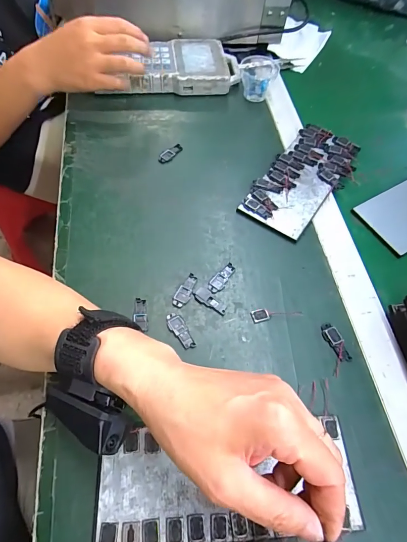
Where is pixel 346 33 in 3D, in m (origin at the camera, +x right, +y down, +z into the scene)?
(0.311, -0.519, 0.731)

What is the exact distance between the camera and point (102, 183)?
0.42m

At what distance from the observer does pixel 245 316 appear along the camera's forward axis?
344mm

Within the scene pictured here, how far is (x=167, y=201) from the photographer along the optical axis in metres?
0.41

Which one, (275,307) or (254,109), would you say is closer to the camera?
(275,307)

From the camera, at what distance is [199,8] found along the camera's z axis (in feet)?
1.72

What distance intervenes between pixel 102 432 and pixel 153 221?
238 mm

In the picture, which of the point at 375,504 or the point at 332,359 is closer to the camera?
the point at 375,504

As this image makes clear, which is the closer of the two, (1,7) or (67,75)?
(67,75)

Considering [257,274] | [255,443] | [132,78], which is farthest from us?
[132,78]

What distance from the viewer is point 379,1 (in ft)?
2.19

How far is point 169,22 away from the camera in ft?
1.76

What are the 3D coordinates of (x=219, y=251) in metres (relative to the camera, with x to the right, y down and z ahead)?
(0.018, -0.023, 0.382)

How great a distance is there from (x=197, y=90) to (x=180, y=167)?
0.15 metres

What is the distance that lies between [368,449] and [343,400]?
0.138 feet

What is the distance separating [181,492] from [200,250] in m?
0.23

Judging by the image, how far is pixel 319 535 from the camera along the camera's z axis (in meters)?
0.18

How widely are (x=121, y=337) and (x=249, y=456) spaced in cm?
11.0

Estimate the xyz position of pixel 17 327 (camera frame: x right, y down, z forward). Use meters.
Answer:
(-0.142, 0.043, 0.257)

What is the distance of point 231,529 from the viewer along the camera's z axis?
0.25 meters

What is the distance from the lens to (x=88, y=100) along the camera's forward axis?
49.6cm

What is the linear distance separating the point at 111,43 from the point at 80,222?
0.727ft

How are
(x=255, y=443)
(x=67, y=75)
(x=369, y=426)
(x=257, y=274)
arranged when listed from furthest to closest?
(x=67, y=75) > (x=257, y=274) > (x=369, y=426) > (x=255, y=443)
